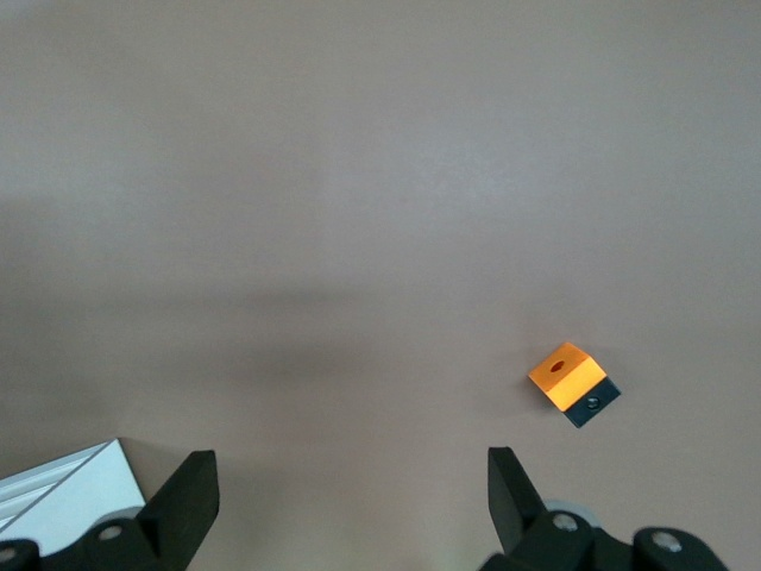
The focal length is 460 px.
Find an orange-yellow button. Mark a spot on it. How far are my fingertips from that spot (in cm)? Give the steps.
Where the fingertips would meet: at (353, 454), depth ≈ 16.4 cm
Orange-yellow button: at (568, 374), depth ≈ 56.1 cm
Ahead = object depth - fingertip depth = 56.1 - 16.4 = 39.7 cm
Right of the fingertips ≈ 23.8 cm
Down from the fingertips ≈ 4.6 cm
Total distance = √(ahead² + right² + down²) = √(39.7² + 23.8² + 4.6²) = 46.5 cm
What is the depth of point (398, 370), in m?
0.636
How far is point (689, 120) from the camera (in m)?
0.587
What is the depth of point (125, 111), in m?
0.586
